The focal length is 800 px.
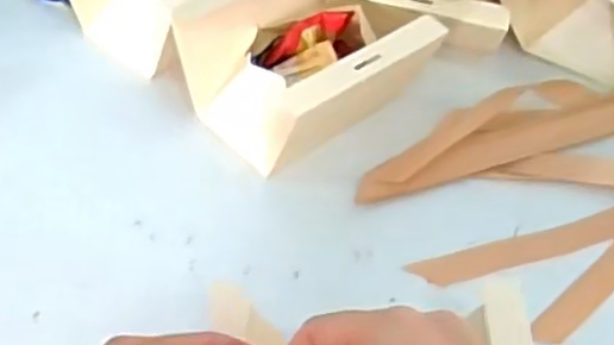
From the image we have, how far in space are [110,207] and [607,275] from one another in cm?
29.4

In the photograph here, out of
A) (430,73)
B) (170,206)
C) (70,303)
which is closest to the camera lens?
(70,303)

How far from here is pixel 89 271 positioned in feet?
1.475

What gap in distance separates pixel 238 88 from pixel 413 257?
15.0cm

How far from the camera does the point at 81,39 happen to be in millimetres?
587

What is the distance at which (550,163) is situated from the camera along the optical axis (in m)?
0.514

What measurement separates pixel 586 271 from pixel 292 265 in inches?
6.72

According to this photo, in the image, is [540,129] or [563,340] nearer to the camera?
[563,340]

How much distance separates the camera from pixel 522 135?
0.515m

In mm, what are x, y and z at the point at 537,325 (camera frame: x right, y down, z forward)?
(128, 85, 445)

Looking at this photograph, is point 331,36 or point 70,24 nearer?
point 331,36

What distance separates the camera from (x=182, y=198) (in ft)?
1.606

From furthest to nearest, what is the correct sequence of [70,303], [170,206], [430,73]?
[430,73], [170,206], [70,303]

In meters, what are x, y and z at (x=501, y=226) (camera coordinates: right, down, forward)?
(0.118, 0.033, 0.485)

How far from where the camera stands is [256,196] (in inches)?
19.38

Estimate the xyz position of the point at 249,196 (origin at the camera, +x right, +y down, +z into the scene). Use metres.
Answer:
(-0.035, 0.015, 0.492)

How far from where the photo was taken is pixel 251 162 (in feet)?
1.656

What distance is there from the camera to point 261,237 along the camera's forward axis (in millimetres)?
475

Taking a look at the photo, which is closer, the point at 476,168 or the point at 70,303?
the point at 70,303

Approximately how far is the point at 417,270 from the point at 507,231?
0.217 ft

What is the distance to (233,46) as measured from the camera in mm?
533

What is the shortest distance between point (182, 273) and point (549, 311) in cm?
20.7

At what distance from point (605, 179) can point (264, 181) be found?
0.707 ft
